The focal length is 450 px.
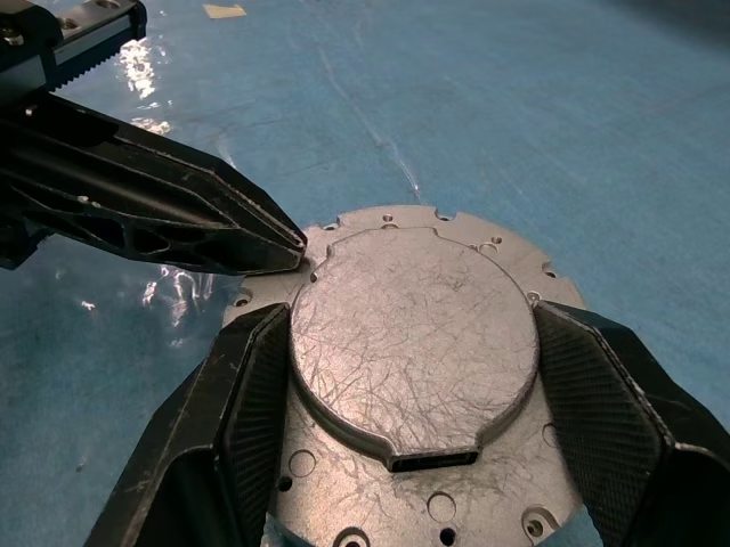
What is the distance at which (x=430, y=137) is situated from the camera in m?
0.23

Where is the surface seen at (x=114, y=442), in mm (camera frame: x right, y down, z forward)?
(-73, 50, 133)

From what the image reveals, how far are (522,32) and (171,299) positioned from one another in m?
0.30

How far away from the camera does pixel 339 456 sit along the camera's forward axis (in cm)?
8.3

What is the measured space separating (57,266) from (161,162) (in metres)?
0.10

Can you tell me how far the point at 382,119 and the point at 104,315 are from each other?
161 mm

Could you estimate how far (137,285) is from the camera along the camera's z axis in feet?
0.55

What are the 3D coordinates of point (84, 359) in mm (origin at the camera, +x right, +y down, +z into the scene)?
(-92, 28, 150)

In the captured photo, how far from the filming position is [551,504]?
3.13 inches

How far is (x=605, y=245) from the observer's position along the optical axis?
7.18 inches

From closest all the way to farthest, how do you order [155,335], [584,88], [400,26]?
[155,335] → [584,88] → [400,26]

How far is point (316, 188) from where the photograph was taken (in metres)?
0.20

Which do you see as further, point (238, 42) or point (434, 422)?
point (238, 42)

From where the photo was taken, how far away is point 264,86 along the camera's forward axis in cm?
26.0

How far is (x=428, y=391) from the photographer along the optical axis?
8.7cm

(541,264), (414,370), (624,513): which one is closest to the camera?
(624,513)

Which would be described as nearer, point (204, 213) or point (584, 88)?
point (204, 213)

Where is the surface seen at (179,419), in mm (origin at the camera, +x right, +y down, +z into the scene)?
(-26, 21, 64)

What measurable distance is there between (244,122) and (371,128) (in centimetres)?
6.6

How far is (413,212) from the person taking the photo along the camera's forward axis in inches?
5.11

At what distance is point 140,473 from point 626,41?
0.39 meters

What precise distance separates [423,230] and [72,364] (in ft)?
0.41

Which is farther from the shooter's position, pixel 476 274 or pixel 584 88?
pixel 584 88
